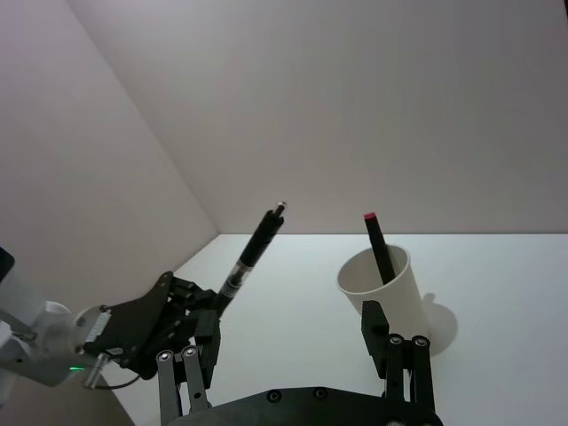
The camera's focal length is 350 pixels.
sensor-to-surface at (x=191, y=47) distance: 0.680 metres.
depth at the cup located at (x=386, y=287): 0.377 metres.
camera depth of the surface at (x=263, y=346): 0.541 metres.
the surface at (x=64, y=122) camera range: 0.834 metres.
the surface at (x=328, y=121) z distance from camera: 0.583 metres.
